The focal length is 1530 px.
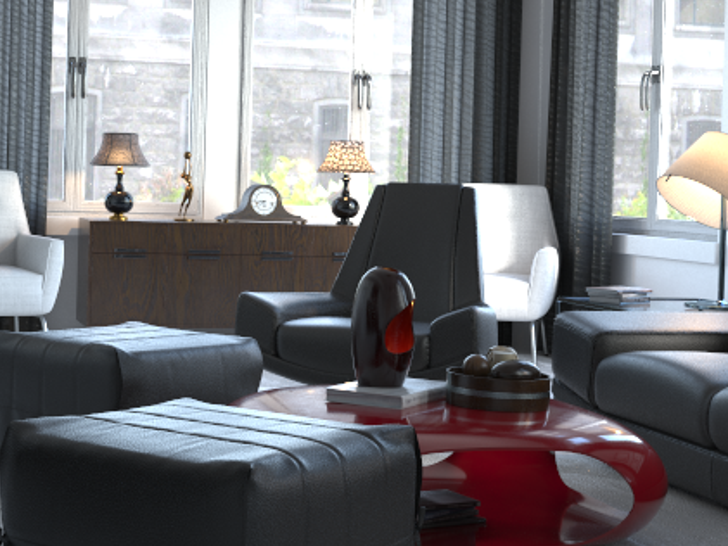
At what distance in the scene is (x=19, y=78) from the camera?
699cm

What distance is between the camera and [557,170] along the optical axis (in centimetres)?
757

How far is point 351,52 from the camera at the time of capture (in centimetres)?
760

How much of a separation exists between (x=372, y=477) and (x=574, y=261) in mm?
4710

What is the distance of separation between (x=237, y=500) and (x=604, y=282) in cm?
490

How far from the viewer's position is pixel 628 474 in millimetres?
3353

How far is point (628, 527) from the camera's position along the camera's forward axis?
3376 mm

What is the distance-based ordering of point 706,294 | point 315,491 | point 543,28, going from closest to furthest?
point 315,491, point 706,294, point 543,28

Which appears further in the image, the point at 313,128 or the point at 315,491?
the point at 313,128

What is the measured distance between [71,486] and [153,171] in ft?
16.0

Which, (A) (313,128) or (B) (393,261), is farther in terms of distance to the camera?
(A) (313,128)

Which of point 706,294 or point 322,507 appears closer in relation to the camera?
point 322,507

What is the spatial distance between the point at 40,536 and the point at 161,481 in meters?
0.28

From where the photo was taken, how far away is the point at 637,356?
14.3 feet

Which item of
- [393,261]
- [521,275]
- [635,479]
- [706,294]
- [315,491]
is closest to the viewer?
[315,491]

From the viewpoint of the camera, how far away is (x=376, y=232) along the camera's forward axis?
5.41m

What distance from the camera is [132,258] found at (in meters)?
6.83

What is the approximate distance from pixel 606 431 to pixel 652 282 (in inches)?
140

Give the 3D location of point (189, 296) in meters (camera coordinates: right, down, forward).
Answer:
(-0.79, 0.11, 6.92)

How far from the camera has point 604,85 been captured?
715 centimetres

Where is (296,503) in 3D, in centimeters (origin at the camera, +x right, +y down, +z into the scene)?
(-11, 37, 249)

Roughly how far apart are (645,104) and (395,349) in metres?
3.54

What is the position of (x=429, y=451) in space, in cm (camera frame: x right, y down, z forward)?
(13, 37, 323)
